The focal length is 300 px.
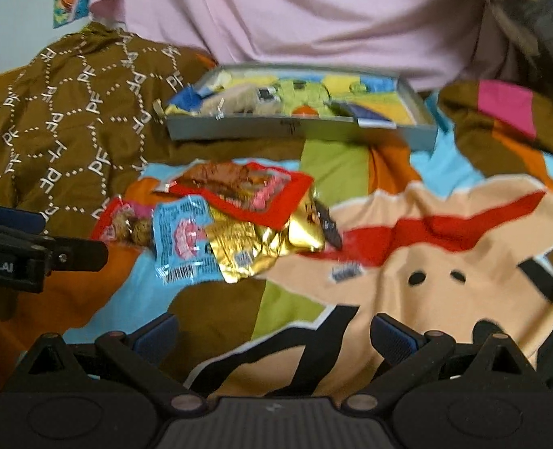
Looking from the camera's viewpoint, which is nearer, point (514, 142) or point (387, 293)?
point (387, 293)

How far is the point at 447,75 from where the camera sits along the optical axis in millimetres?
447

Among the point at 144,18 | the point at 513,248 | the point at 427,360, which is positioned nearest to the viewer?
the point at 427,360

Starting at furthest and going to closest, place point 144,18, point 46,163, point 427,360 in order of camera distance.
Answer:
point 144,18
point 46,163
point 427,360

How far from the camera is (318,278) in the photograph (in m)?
0.23

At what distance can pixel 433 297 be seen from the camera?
0.582 ft

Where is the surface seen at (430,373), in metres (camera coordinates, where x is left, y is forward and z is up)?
(-0.040, 0.063, -0.038)

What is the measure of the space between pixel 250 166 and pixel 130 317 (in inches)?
7.39

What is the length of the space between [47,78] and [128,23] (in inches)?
9.61

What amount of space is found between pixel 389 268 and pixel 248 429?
0.20m

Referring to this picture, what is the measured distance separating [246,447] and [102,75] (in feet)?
1.66

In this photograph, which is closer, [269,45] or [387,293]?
[387,293]

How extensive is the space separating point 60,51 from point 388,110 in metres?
0.59

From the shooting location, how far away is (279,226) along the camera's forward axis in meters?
0.25

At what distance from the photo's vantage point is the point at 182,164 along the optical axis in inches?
14.10

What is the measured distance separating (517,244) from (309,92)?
0.40 m

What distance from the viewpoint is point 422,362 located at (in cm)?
6.7

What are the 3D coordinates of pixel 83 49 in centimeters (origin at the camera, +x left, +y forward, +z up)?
(33.5, 37.7, 31.4)

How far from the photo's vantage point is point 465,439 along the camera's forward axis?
0.115ft

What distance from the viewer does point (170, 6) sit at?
47.5 centimetres

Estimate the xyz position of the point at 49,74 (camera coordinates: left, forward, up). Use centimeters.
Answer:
(37.0, 33.8, 25.4)

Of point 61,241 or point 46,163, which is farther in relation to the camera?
point 46,163

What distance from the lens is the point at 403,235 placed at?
10.08 inches
